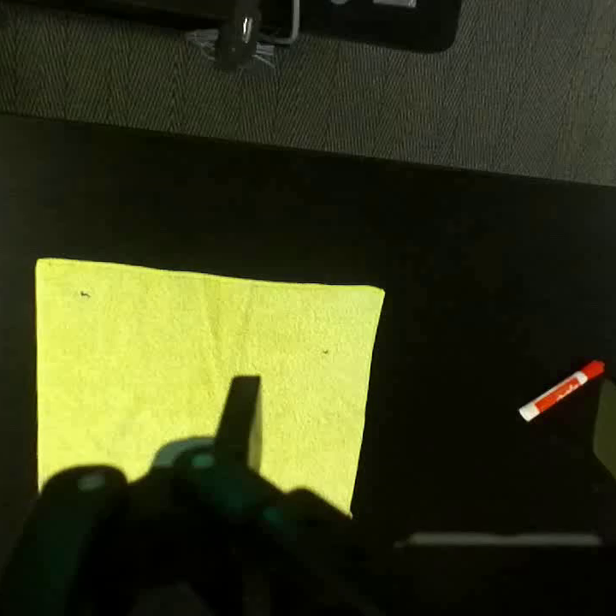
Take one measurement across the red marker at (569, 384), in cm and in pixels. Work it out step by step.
Actual span ~ 12.3 cm
Endpoints: (521, 416), (603, 363)
Apparent span = sqrt((603 - 521)**2 + (416 - 363)**2) = 98 px
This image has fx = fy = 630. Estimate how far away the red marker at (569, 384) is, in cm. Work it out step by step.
Distance from the camera = focal length * actual span / apparent span = 630 * 12.3 / 98 = 79.1 cm
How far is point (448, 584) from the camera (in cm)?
7.7
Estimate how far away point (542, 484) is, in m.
0.846
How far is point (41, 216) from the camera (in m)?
0.600
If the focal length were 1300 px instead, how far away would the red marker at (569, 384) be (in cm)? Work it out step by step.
Distance from the camera = focal length * actual span / apparent span = 1300 * 12.3 / 98 = 163.2 cm
